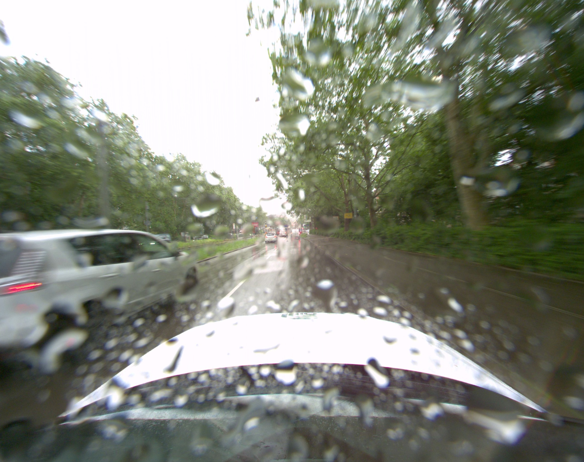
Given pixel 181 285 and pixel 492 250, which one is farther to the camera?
pixel 492 250

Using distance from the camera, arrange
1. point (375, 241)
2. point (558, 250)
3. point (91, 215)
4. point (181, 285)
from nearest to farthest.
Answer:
point (181, 285) → point (558, 250) → point (375, 241) → point (91, 215)

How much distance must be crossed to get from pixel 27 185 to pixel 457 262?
3721 cm

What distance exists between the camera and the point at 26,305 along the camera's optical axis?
220 cm

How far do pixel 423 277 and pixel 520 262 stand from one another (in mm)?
2962

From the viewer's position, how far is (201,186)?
54.2 metres

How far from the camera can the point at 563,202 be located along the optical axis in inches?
343

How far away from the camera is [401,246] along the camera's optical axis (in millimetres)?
13207

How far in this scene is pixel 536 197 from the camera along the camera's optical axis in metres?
9.39

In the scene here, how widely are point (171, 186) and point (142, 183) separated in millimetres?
16781

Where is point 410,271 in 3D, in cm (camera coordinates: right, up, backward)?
(366, -130, -698)

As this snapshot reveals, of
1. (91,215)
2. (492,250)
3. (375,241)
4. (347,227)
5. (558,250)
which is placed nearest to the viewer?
(558,250)

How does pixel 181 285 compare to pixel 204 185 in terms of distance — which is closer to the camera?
pixel 181 285

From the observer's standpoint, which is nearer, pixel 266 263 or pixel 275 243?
pixel 266 263

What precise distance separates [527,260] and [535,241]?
662 millimetres

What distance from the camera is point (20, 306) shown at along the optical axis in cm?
216

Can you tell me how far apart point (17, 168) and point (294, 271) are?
69.9 feet

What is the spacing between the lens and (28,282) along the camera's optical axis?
2346 mm

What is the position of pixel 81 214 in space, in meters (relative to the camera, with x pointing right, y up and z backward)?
(-28.60, 2.01, -29.13)

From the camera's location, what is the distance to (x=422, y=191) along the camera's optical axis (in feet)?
90.9

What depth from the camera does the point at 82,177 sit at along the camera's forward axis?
1858cm

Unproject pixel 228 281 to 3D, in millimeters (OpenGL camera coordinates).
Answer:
(-2072, -1572, -6715)

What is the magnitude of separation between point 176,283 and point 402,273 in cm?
625
